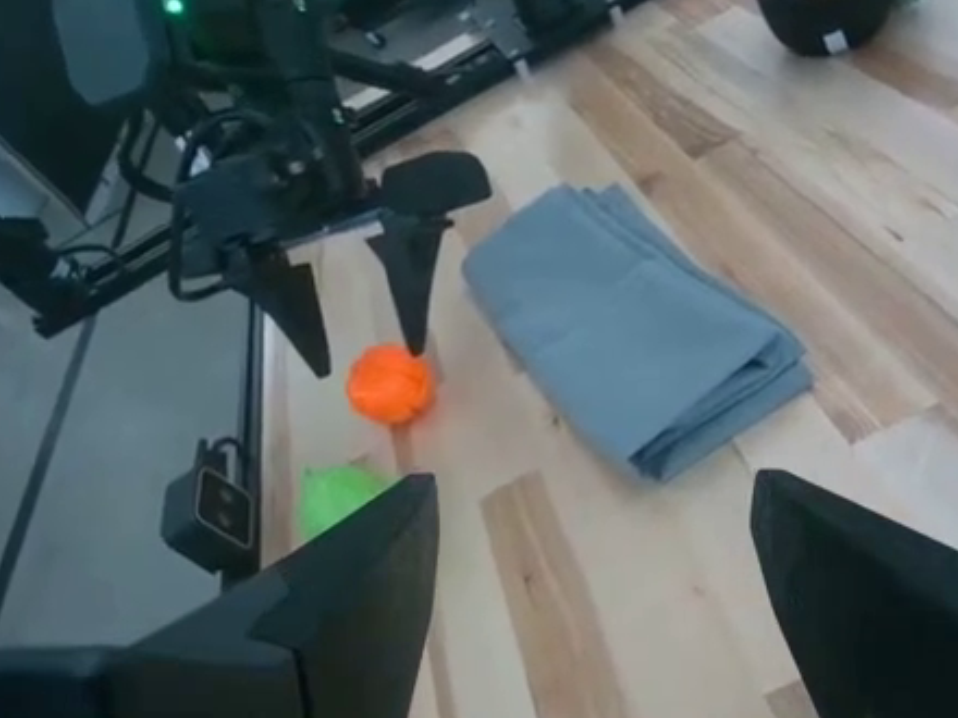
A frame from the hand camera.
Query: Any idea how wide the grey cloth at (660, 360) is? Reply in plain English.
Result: The grey cloth at (660, 360) has a width of 11.4 cm.
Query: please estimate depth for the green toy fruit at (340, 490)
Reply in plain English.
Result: The scene depth at the green toy fruit at (340, 490) is 37.5 cm.
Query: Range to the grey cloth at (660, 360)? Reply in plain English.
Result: The depth of the grey cloth at (660, 360) is 36.3 cm.
